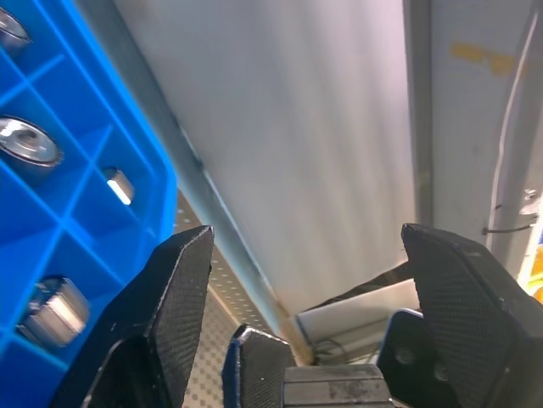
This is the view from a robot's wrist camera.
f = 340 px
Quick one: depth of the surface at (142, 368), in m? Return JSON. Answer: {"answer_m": 0.062}
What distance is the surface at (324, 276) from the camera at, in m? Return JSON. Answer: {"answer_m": 0.896}
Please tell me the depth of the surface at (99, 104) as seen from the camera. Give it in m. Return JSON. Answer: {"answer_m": 0.224}
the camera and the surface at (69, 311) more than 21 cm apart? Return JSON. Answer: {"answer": false}
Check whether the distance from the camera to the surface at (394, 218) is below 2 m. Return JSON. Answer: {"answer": true}
